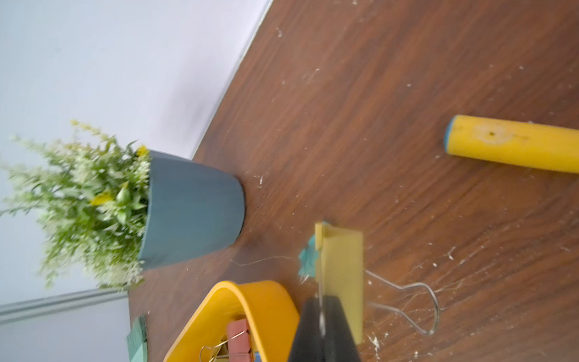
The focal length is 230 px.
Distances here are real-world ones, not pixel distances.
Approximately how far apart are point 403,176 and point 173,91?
1.325 feet

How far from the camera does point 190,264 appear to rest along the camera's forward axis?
0.453 m

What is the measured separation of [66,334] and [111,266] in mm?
606

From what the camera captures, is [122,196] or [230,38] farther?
[230,38]

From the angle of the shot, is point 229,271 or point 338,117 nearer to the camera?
point 338,117

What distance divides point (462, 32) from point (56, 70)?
48.5cm

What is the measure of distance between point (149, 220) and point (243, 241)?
127mm

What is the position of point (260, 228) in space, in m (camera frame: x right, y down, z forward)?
(-0.037, 0.060, 0.316)

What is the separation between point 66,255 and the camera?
0.241 meters

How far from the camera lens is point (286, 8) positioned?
334mm

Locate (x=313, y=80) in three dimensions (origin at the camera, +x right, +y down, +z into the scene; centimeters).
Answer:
(3.0, -11.3, 27.7)

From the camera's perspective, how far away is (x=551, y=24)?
130 mm

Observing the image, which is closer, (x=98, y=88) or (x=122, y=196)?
(x=122, y=196)

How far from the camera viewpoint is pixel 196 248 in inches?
11.81

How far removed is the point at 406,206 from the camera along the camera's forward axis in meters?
0.183

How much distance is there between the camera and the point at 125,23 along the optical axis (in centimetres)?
33.5

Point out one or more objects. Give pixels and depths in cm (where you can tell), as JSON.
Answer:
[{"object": "yellow storage box", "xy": [257, 297], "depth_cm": 22.6}, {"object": "yellow clip", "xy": [341, 268]}]

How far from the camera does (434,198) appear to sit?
16.8cm
